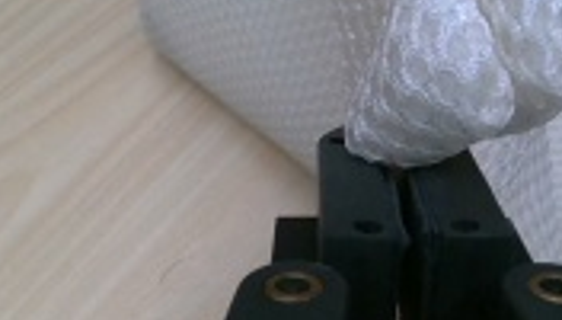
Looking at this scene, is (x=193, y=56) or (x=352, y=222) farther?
(x=193, y=56)

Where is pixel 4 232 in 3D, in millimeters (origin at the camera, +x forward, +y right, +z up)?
(221, -85, -22)

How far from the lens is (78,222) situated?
0.722 ft

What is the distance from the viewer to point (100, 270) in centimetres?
21.2

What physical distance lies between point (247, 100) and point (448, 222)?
0.13 meters

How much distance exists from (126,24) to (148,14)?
0.04m

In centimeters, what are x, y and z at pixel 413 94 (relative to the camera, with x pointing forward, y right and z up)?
(9.1, 1.8, 0.9)

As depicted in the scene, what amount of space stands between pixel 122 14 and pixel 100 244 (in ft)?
0.30

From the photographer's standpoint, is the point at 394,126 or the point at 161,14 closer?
the point at 394,126

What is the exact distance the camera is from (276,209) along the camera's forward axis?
0.704 ft

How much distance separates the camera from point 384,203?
9.1cm

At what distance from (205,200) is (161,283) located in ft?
0.10

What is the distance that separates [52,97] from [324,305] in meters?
0.20

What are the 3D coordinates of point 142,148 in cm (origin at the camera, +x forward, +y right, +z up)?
(23.1, -4.5, 0.3)

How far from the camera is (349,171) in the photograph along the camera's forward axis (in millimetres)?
100

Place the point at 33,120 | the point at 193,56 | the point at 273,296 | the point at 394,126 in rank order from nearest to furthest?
the point at 273,296 < the point at 394,126 < the point at 193,56 < the point at 33,120

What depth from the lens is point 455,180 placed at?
9.4cm

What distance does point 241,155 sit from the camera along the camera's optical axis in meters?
0.23

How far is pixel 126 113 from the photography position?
23.8 cm

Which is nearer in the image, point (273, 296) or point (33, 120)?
point (273, 296)

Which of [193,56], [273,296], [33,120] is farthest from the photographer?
[33,120]

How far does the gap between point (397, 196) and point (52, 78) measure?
185 millimetres

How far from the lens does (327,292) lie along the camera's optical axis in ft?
0.24
